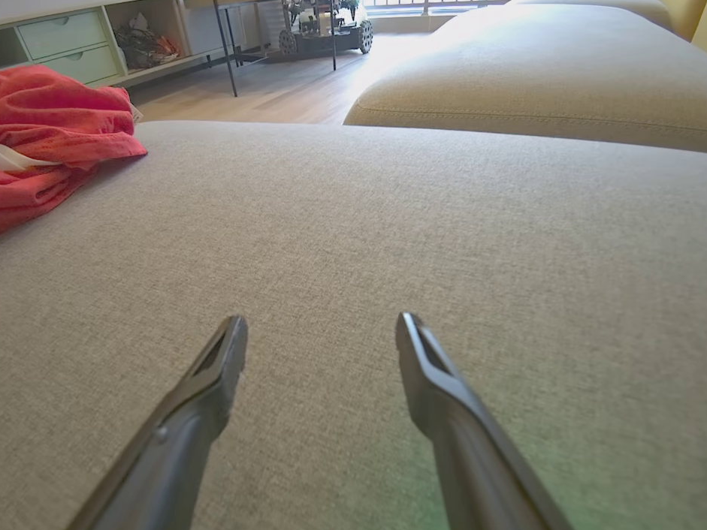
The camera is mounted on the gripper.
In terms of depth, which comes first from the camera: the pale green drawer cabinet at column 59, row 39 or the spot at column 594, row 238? spot at column 594, row 238
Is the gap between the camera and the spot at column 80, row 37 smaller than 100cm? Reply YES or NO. NO
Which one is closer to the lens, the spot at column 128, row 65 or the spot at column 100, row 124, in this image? spot at column 100, row 124
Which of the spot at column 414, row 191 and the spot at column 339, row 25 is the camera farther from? spot at column 339, row 25
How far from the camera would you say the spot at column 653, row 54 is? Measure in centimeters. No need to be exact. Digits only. 63
